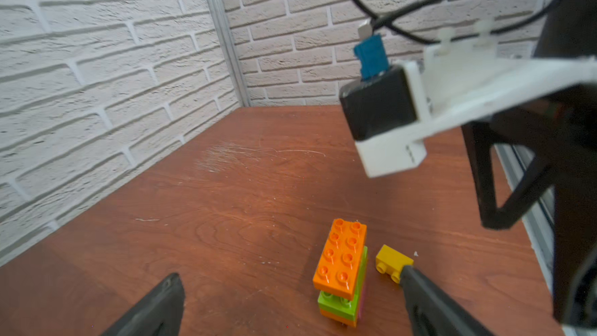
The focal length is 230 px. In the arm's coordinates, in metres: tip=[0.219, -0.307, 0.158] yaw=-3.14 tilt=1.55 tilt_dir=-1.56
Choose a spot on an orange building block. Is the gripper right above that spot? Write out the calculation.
Orange building block: pixel (342, 267)
Spot straight below the gripper: below the picture
Offset right in the picture ≈ 0.021 m
Offset up in the picture ≈ 0.061 m
Picture right, in the arm's axes = (cos(yaw), sin(yaw)) = (cos(-3.14), sin(-3.14)) = (-1.000, -0.002)
Picture up, in the arm's axes = (-sin(yaw), cos(yaw)) = (0.002, -1.000)
Move = offset right · picture right + offset up · picture up = 0.021 · (-1.000, -0.002) + 0.061 · (0.002, -1.000) = (-0.021, -0.061) m
New position = tip + move = (0.219, -0.307) + (-0.021, -0.061) = (0.198, -0.368) m
Length of the move = √((-0.021)² + (-0.061)²) = 0.065 m
Lined up (within 0.02 m)? 0.065 ≥ 0.02, so no
